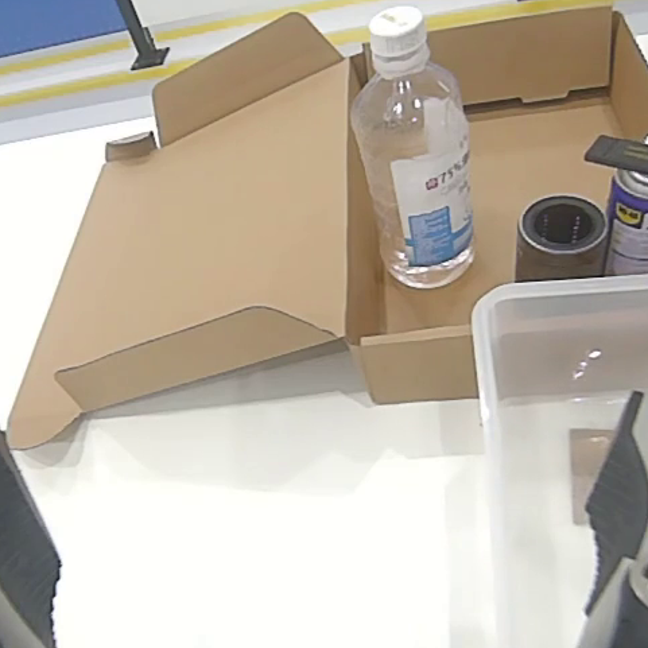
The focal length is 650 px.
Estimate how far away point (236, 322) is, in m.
0.365
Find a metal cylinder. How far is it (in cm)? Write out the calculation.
Location: (559, 241)
Edges: (517, 237), (606, 237)
Apparent size = 606 - 517 = 89 px
Real size ≈ 4.9 cm
Distance = focal length * real size / apparent size = 650 * 4.9 / 89 = 35.8 cm
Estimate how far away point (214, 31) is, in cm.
254.7
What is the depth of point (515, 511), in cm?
35.7
